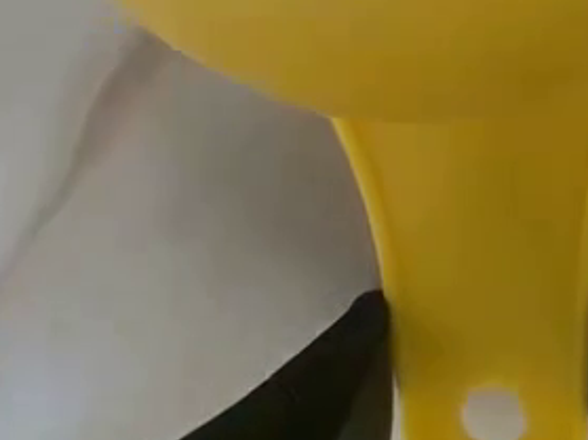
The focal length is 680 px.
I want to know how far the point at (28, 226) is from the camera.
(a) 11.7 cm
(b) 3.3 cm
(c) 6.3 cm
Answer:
(a) 11.7 cm
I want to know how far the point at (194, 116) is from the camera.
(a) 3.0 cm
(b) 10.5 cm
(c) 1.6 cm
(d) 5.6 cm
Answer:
(b) 10.5 cm
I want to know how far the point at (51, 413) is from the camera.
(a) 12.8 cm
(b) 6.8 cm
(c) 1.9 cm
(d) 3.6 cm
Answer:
(a) 12.8 cm
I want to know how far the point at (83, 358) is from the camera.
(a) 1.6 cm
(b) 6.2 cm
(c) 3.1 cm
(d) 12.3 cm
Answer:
(d) 12.3 cm
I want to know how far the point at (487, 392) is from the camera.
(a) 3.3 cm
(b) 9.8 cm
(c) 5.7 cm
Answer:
(b) 9.8 cm
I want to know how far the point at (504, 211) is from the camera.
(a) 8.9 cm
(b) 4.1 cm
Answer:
(a) 8.9 cm
